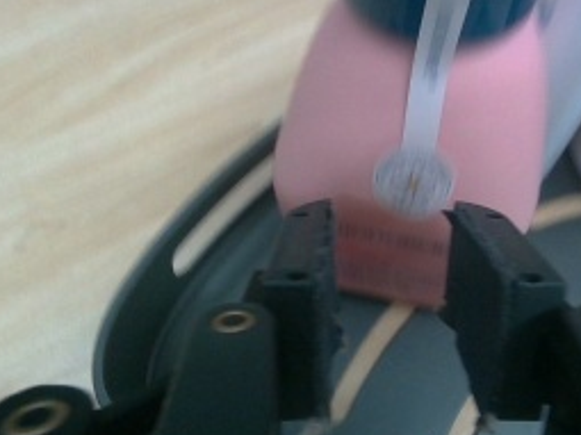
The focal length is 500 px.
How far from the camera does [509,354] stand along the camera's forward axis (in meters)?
0.074

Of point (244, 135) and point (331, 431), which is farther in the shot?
point (244, 135)

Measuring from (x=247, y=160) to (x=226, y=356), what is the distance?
108mm

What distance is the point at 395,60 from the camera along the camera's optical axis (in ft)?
0.389

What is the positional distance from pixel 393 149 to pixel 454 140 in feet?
0.052

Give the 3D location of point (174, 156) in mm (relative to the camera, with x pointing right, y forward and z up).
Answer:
(-51, 228, 27)

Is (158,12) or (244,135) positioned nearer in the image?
(244,135)

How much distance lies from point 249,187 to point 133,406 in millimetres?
130

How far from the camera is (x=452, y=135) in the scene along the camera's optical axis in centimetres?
12.3

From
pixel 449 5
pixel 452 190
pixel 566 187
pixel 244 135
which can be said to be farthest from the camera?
pixel 244 135

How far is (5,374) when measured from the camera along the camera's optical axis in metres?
0.191

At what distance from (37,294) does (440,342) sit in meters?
0.157

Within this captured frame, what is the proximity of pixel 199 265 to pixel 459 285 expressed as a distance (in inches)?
4.54

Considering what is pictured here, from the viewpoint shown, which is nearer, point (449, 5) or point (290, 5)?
point (449, 5)

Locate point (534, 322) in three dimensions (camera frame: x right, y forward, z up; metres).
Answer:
(0.038, 0.072, -0.016)

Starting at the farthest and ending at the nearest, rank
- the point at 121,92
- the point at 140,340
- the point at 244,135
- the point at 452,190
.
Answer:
the point at 121,92 > the point at 244,135 > the point at 140,340 > the point at 452,190

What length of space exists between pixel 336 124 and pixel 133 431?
0.291 feet

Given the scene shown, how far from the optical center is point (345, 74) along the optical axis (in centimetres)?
12.3

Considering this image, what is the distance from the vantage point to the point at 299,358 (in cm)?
8.1

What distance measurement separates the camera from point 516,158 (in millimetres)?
118

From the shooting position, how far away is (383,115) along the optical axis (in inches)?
4.90

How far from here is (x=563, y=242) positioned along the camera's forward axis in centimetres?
18.3

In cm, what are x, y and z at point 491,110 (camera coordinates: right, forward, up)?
(5.0, 12.0, 2.7)
